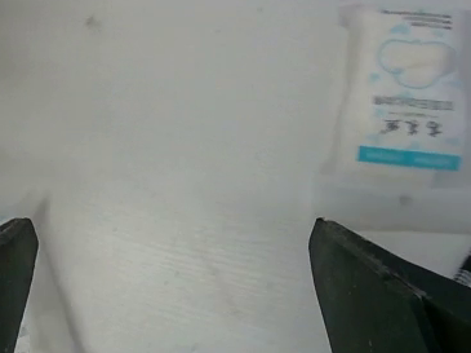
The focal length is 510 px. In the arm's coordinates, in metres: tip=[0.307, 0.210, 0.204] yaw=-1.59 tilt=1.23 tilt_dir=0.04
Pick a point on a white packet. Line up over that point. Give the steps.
White packet: pixel (396, 173)
Going straight down, the gripper lands at: (223, 301)
Gap right in the picture: about 0.113 m
Gap up in the picture: about 0.073 m
Picture right, in the arm's axes = (cos(yaw), sin(yaw)) = (cos(-1.59), sin(-1.59)) = (-0.019, -1.000)
Picture up, in the arm's axes = (-sin(yaw), cos(yaw)) = (1.000, -0.019)
Move = gap right * picture right + gap up * picture up = 0.113 * (-0.019, -1.000) + 0.073 * (1.000, -0.019) = (0.071, -0.114) m
New position = tip + move = (0.307, 0.210) + (0.071, -0.114) = (0.378, 0.096) m
Distance to move = sqrt(0.071^2 + (-0.114)^2) = 0.134 m
Lined up before moving (within 0.02 m)? 0.134 >= 0.02, so no
